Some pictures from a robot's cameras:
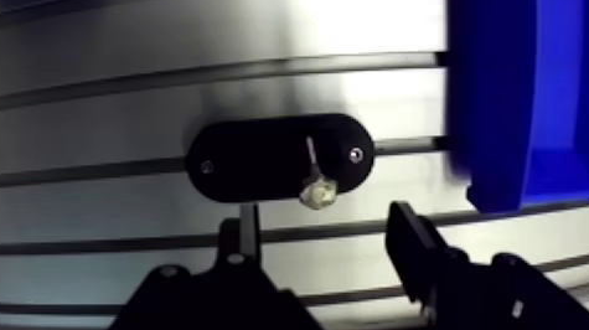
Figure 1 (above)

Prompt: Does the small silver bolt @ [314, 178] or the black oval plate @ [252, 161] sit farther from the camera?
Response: black oval plate

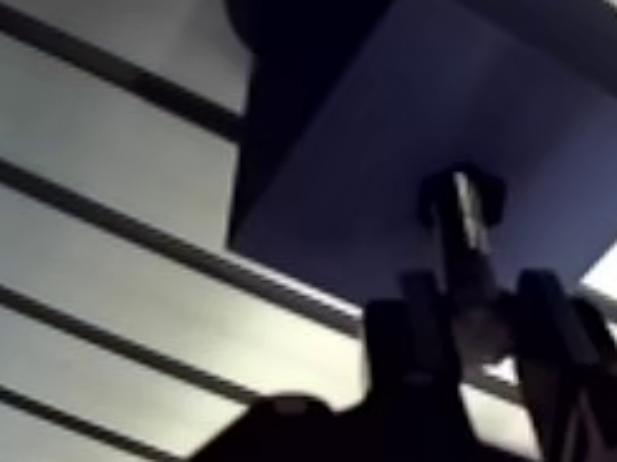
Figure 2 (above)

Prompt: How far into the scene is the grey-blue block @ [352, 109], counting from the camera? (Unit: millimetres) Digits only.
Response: 190

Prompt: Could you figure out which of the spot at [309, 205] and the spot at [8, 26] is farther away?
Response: spot at [8, 26]

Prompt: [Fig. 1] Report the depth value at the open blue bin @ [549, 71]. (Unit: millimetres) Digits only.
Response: 262

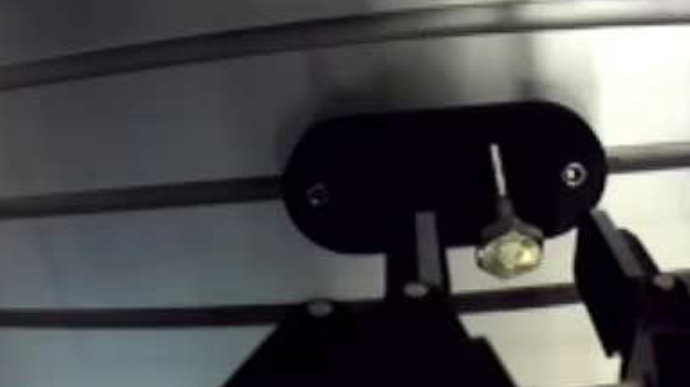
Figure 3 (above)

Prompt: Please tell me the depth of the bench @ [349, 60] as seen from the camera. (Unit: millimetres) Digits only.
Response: 215

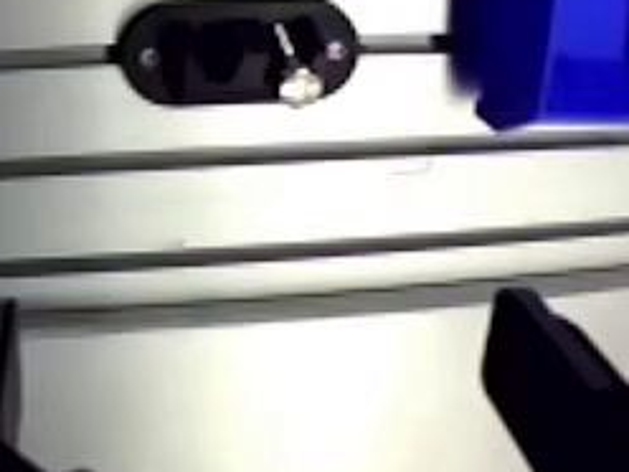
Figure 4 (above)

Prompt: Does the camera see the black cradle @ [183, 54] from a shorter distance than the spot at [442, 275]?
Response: yep

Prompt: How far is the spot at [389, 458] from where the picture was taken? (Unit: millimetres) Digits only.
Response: 529

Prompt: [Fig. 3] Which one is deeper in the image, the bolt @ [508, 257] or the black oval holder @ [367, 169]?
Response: black oval holder

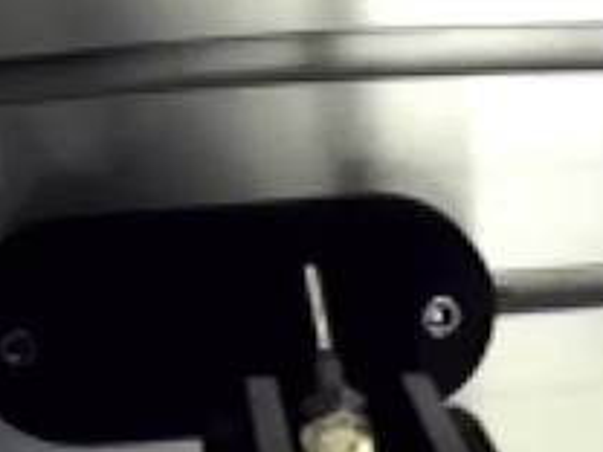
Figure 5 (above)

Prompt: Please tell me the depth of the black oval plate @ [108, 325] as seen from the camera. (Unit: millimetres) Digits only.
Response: 207

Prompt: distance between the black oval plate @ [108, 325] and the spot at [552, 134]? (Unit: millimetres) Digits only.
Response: 95

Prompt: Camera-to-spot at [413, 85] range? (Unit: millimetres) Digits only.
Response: 212

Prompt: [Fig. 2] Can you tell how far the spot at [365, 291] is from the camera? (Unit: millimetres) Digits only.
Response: 218

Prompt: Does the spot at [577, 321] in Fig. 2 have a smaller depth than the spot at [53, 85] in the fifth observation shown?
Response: yep

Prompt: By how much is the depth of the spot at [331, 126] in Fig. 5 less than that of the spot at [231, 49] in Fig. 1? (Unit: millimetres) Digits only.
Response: 35

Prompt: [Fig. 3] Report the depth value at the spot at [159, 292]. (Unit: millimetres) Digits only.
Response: 254

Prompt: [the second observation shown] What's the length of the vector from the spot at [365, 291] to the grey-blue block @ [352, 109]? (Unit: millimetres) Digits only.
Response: 47

